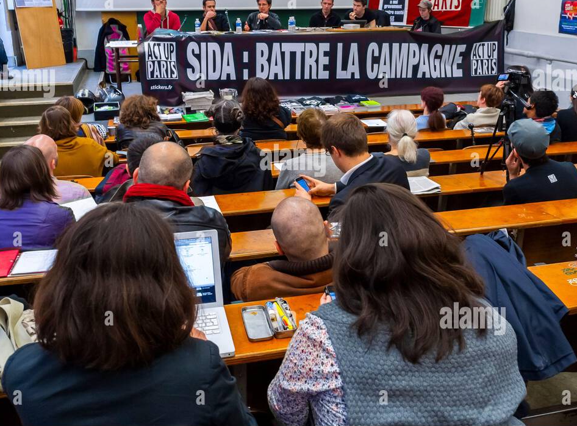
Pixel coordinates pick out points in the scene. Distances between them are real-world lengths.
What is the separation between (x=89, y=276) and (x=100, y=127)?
3.89m

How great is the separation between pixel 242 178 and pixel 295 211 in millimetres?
1530

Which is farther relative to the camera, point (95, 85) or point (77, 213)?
point (95, 85)

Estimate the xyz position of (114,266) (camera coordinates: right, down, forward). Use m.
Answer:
(-0.34, 0.10, 1.16)

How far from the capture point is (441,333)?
47.9 inches

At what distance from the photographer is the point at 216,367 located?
1.22m

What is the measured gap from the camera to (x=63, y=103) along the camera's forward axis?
3861mm

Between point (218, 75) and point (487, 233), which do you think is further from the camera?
point (218, 75)

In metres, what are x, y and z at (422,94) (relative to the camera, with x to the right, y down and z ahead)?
(1.08, -0.96, 4.70)

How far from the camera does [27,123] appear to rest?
5.95 metres

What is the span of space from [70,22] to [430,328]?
9075mm

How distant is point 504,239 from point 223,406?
1.15 meters

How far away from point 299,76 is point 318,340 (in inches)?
224

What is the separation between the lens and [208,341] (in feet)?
4.10

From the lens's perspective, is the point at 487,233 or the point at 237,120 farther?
the point at 237,120

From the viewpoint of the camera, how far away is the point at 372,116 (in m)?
5.97

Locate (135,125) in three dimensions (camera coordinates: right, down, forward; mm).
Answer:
(-1054, -606, 4029)

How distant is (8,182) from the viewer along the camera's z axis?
2.47 metres

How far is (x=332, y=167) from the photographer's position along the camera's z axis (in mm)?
3330

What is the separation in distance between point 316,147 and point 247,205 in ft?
2.76

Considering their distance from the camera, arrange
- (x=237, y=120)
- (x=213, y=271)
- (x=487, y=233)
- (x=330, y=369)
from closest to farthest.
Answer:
(x=330, y=369), (x=213, y=271), (x=487, y=233), (x=237, y=120)

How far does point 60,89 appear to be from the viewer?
6.62 metres

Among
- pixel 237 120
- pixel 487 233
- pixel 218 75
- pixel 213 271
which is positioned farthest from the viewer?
pixel 218 75
